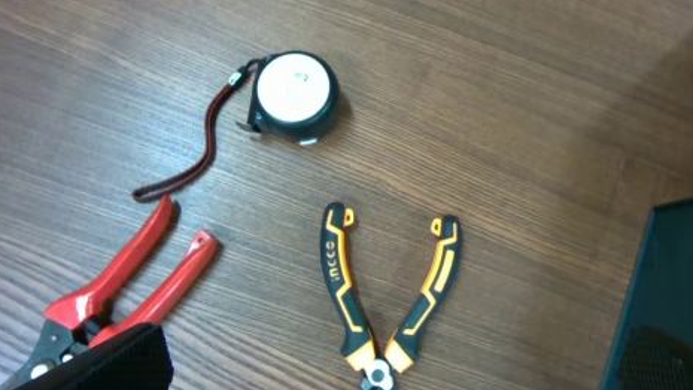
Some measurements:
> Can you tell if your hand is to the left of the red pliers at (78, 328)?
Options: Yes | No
No
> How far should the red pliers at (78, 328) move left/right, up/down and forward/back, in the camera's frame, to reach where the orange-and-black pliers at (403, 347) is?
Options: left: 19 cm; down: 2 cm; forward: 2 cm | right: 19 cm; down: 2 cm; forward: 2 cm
right: 19 cm; down: 2 cm; forward: 2 cm
